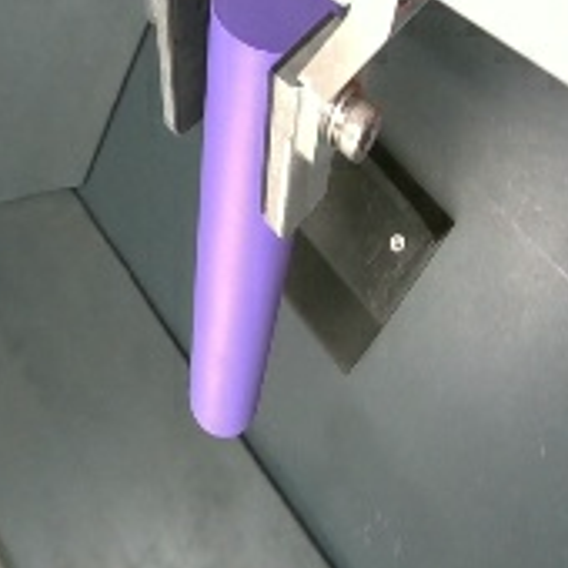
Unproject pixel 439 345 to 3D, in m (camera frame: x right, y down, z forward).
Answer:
(0.112, 0.033, 0.398)

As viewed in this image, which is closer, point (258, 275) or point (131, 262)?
point (258, 275)

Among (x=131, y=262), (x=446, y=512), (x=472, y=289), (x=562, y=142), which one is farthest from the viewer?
(x=131, y=262)

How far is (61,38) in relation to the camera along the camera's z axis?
45.1 cm

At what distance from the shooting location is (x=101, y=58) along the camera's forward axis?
46.6 cm

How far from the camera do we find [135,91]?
1.593ft

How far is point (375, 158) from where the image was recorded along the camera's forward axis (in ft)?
1.149

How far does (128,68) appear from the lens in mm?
480

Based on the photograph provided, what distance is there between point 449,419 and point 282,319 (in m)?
0.140

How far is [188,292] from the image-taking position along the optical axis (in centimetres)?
48.9

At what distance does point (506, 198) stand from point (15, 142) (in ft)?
1.441

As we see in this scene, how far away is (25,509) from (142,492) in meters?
0.103

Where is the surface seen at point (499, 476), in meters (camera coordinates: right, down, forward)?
(0.150, 0.101, 0.392)

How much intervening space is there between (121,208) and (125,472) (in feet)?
0.635

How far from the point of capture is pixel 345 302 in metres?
0.408

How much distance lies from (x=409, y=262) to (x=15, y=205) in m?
0.402

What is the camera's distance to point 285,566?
446 mm

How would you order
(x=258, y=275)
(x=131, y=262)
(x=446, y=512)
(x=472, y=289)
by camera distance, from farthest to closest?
(x=131, y=262) > (x=446, y=512) > (x=472, y=289) > (x=258, y=275)

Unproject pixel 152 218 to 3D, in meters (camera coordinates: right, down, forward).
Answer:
(-0.129, -0.048, 0.497)

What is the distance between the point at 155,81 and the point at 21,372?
0.796ft

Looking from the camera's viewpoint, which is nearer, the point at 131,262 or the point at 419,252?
the point at 419,252

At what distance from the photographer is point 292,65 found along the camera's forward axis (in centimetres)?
11.1

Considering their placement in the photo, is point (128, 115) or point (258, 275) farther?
point (128, 115)
